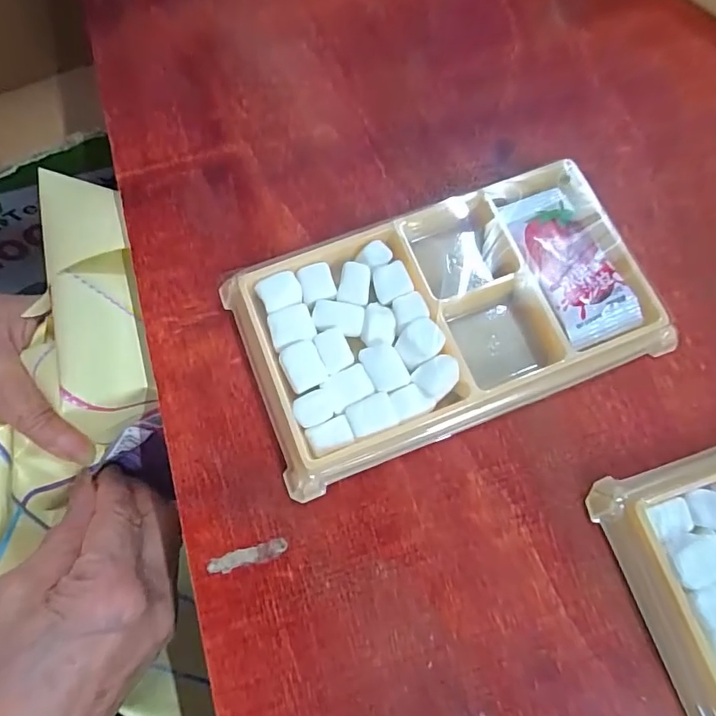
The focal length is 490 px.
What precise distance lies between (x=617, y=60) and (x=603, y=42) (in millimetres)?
11

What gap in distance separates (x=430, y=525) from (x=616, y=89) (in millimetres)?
188

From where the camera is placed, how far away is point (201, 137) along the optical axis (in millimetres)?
192

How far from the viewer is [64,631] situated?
17.4cm

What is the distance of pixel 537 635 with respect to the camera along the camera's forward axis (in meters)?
0.143

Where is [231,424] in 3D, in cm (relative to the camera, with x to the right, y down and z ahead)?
(-4.2, 2.2, 16.2)

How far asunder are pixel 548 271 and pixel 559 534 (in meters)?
0.085

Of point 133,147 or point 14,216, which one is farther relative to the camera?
point 14,216

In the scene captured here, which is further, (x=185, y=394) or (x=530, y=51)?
(x=530, y=51)

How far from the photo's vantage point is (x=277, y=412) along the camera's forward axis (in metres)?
0.155

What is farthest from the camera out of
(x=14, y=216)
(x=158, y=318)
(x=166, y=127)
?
(x=14, y=216)

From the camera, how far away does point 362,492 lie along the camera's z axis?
155 mm

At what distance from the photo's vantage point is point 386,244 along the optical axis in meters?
0.167

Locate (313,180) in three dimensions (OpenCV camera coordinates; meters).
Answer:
(-0.017, -0.069, 0.188)

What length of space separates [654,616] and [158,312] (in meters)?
0.184

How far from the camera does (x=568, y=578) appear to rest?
148mm

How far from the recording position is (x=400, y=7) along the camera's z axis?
209 mm

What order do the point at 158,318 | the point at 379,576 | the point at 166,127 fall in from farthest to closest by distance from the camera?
the point at 166,127
the point at 158,318
the point at 379,576

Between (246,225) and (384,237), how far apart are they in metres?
0.054

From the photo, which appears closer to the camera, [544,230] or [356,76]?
[544,230]

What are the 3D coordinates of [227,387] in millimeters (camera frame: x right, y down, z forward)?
(-44, 10, 165)

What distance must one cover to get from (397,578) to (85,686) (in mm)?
128

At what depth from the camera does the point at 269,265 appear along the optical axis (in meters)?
0.163
